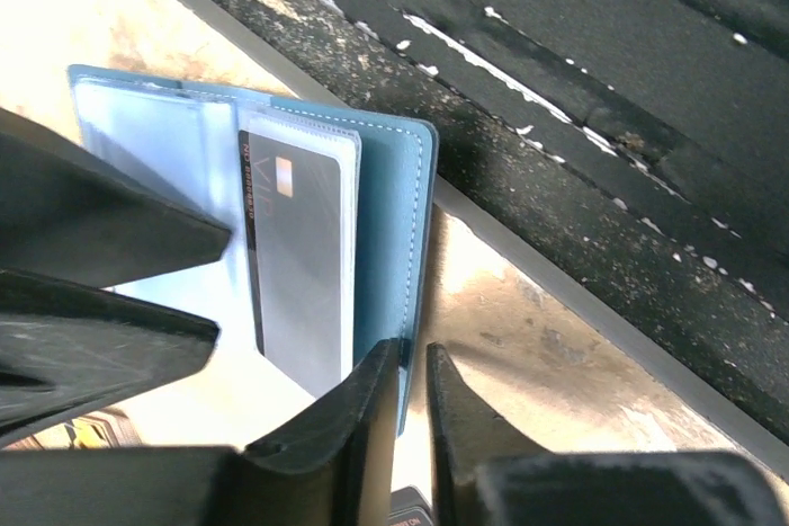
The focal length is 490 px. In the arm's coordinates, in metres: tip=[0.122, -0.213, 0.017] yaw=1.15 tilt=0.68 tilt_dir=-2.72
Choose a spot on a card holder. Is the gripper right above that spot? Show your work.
Card holder: pixel (160, 123)
Going straight down, the gripper lands at: (412, 353)
Error right in the picture ≈ -0.099 m
Error up in the picture ≈ 0.062 m
Picture right, in the arm's axes = (cos(yaw), sin(yaw)) = (cos(1.15), sin(1.15)) = (0.408, 0.913)
Picture up, in the arm's axes = (-sin(yaw), cos(yaw)) = (-0.913, 0.408)
Move = error right * picture right + error up * picture up = -0.099 * (0.408, 0.913) + 0.062 * (-0.913, 0.408) = (-0.097, -0.065) m
New position = tip + move = (0.122, -0.213) + (-0.097, -0.065) = (0.025, -0.278) m
Length of the move = sqrt((-0.097)^2 + (-0.065)^2) = 0.117 m
Lined up (within 0.02 m)? 0.117 >= 0.02, so no
